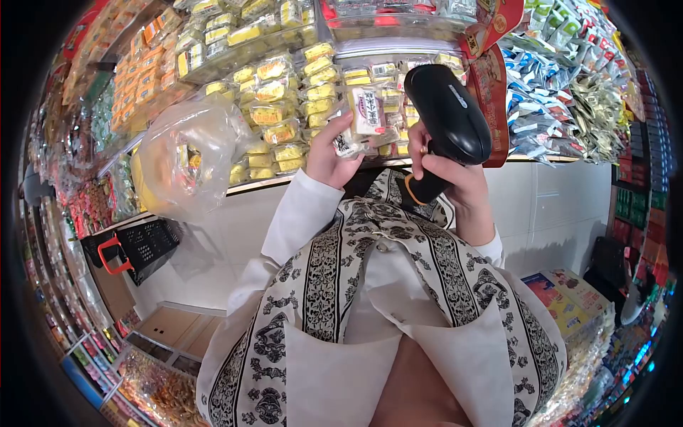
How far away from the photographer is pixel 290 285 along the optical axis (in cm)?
21.3

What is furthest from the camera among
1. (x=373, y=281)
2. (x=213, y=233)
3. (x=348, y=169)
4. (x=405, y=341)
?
(x=213, y=233)

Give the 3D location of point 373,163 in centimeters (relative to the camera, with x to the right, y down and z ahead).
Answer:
(5.7, -13.2, 47.8)

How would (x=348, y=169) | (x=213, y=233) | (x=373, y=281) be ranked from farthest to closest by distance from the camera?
(x=213, y=233) → (x=348, y=169) → (x=373, y=281)

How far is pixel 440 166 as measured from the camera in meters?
0.179

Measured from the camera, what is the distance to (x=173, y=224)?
1566 millimetres

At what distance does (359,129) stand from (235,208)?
4.128ft

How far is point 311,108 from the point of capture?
0.367 meters

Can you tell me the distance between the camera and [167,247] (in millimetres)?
1422

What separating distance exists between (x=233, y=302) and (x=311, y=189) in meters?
0.222

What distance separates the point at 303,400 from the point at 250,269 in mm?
241

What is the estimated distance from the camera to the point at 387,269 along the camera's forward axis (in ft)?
0.683

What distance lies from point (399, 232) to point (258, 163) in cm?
32.9

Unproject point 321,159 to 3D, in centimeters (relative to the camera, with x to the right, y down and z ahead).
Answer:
(-3.3, -7.9, 26.5)

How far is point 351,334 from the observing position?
16.6 cm

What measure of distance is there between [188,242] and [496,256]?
2.068m

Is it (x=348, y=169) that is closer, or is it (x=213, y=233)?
(x=348, y=169)

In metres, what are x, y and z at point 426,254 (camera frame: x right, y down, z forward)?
(0.078, 0.032, 0.206)

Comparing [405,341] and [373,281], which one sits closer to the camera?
[405,341]

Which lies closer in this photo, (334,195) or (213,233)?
(334,195)

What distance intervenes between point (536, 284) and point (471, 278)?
1284 millimetres

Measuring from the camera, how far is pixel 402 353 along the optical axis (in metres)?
0.154

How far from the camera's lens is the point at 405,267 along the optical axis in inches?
8.26
